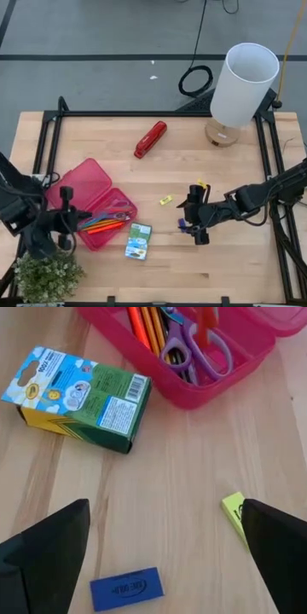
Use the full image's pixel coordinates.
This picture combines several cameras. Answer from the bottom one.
How far sideways, vertically and forward or back is the purple scissors at column 193, row 350 from the tool tip?
Answer: right 0.048 m, up 0.063 m and forward 0.222 m
For the gripper to line up with the blue eraser at column 126, row 586, what vertical move in the gripper's own frame is needed?
Answer: down 0.097 m
The gripper needs to line up with the blue eraser at column 126, row 586; what side-to-side move does that take?
Answer: left 0.019 m
Distance from the jaw tips to the blue eraser at column 126, row 586 along the approach axis?
Answer: 0.056 m
